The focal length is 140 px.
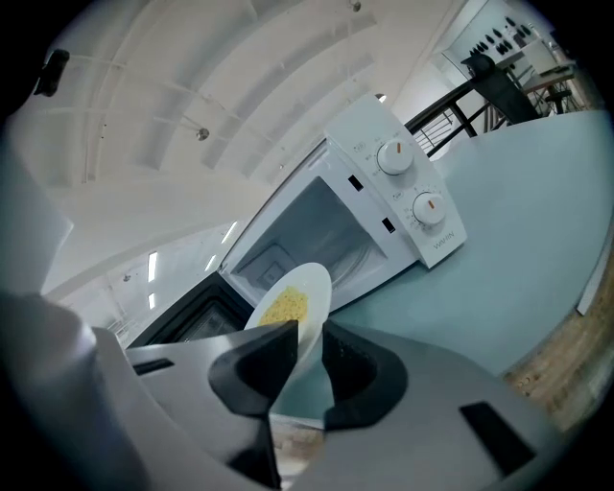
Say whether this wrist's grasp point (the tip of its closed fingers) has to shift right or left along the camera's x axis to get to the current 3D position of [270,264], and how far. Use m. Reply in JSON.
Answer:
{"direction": "left", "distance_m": 0.125}

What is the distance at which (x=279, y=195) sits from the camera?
21.9cm

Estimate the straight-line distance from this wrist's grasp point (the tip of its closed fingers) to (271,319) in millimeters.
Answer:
70

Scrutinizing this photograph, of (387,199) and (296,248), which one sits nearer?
(387,199)

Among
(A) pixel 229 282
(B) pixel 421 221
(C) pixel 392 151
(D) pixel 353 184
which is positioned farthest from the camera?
(A) pixel 229 282

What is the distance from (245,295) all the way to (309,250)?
303 mm

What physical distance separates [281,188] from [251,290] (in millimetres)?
247

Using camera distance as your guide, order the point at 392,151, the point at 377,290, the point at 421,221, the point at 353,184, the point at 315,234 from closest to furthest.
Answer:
the point at 392,151 < the point at 421,221 < the point at 353,184 < the point at 377,290 < the point at 315,234

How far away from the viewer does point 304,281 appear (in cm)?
15.9

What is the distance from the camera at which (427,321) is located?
141 millimetres

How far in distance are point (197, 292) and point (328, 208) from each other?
436 mm

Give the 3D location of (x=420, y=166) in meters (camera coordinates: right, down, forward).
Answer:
(0.135, -0.100, 0.136)

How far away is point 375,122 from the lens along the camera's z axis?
0.128 meters

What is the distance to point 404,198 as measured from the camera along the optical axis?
6.16 inches

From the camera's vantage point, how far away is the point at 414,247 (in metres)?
0.187

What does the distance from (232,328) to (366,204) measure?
35.3 centimetres

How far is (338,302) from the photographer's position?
0.921 feet

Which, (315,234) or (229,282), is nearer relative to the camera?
(229,282)

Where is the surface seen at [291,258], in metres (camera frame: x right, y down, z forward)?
(-0.069, 0.039, 0.554)

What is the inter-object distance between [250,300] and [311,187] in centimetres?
27.9

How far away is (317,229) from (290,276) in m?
0.357

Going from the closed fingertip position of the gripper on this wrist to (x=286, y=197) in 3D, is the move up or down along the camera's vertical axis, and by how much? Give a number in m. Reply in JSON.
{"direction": "up", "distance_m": 0.134}

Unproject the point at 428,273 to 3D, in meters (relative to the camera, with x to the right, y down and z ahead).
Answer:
(0.192, 0.041, 0.192)

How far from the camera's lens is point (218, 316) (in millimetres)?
261

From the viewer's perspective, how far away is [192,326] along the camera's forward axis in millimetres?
210

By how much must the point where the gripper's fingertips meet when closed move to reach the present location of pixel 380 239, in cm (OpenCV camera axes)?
(12.0, -6.8, 10.8)
